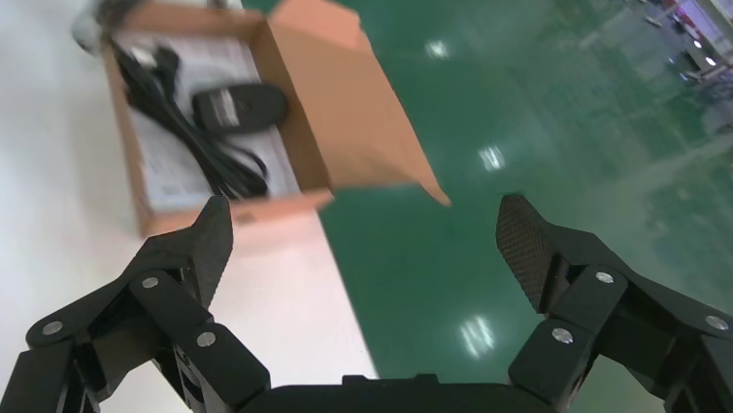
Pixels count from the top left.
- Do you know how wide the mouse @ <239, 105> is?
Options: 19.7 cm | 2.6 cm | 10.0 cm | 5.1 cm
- 5.1 cm
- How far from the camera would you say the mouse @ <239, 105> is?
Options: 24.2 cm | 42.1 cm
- 42.1 cm
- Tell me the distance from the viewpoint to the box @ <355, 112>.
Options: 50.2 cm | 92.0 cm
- 50.2 cm
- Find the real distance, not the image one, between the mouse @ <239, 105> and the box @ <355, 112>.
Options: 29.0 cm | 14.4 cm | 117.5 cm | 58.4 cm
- 14.4 cm
